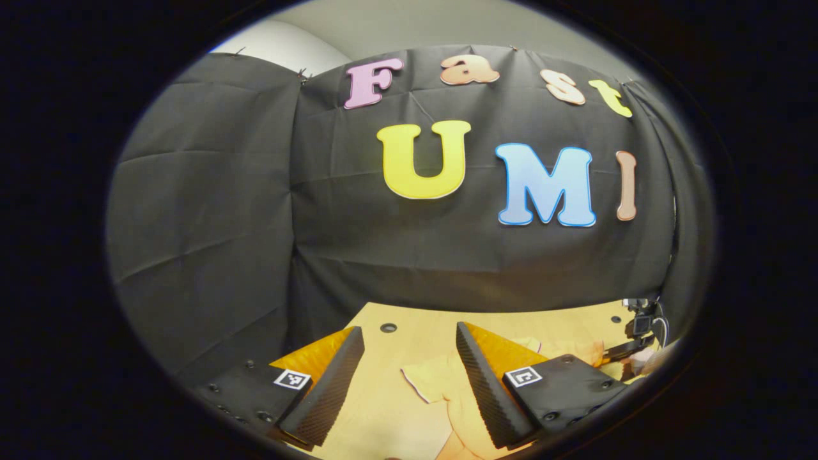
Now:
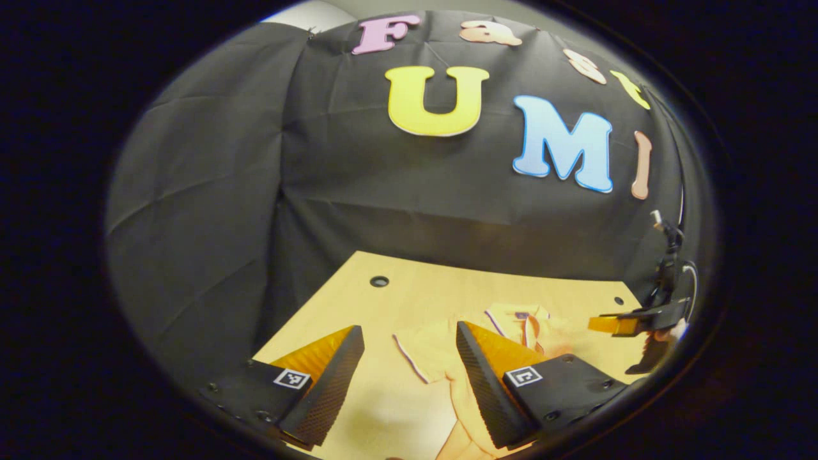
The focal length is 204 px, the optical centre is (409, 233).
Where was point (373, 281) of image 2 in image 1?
[383, 327]
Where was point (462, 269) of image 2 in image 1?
[461, 313]
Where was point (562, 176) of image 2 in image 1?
[545, 220]
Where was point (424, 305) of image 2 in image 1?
[427, 347]
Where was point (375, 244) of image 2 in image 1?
[384, 296]
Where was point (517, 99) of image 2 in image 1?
[498, 150]
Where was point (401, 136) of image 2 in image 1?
[397, 199]
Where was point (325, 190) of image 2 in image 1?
[336, 249]
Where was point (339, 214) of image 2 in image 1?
[350, 270]
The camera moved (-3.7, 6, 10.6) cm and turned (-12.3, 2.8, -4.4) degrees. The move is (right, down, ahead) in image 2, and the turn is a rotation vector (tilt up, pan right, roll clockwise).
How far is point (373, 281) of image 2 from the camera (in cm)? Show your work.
Same point in image 1: (383, 327)
Lens distortion: too large to triangulate
Estimated depth ≈ 57.6 cm
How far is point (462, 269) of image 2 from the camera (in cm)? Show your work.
Same point in image 1: (461, 313)
Lens distortion: too large to triangulate
Estimated depth ≈ 66.1 cm
